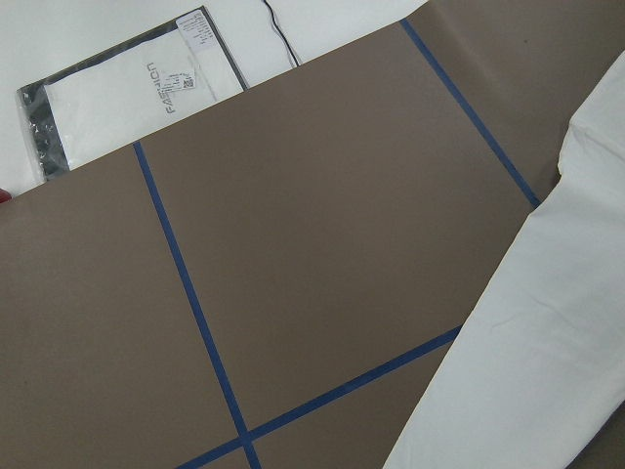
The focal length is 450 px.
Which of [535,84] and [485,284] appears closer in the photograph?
[485,284]

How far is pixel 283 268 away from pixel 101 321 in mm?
221

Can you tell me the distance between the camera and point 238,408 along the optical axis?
0.48 metres

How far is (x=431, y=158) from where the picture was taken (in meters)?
0.55

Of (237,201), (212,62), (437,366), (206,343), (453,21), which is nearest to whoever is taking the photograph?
(437,366)

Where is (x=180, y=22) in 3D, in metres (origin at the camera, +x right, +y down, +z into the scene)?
(-0.235, -0.379, 0.803)

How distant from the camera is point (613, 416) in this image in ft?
1.44

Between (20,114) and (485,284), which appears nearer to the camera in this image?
(485,284)

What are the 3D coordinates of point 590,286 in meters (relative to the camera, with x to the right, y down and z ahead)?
(0.294, 0.053, 0.480)

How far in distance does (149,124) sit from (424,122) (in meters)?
0.44

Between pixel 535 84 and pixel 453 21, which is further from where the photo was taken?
pixel 453 21

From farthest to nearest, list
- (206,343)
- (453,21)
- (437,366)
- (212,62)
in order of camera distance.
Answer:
(212,62) > (453,21) > (206,343) > (437,366)

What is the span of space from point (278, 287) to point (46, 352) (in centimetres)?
27.8

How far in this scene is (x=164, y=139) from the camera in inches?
23.73

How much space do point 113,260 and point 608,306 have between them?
1.830 feet

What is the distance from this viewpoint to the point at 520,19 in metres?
0.61

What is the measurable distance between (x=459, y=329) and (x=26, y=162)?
70.9 cm

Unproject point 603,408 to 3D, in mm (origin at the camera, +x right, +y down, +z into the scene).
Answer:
(281, 167, 438)

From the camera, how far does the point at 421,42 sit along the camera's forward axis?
61.0cm

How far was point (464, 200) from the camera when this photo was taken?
529 mm

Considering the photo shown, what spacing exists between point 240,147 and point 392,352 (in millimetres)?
315

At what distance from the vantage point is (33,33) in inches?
32.89

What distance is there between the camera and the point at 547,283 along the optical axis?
487mm
